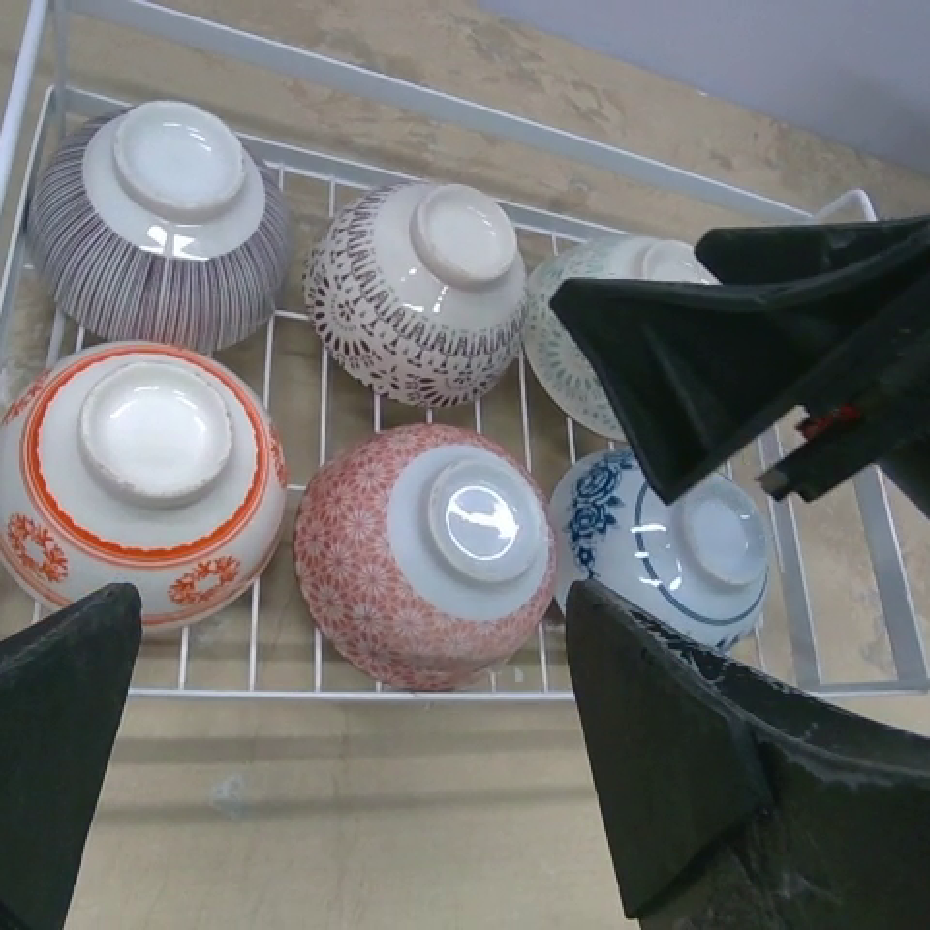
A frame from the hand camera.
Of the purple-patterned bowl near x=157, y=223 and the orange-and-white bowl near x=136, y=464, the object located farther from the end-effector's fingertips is the purple-patterned bowl.
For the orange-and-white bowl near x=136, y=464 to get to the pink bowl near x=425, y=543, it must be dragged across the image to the right.
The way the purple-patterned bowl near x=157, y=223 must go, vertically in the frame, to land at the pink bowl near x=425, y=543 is down.
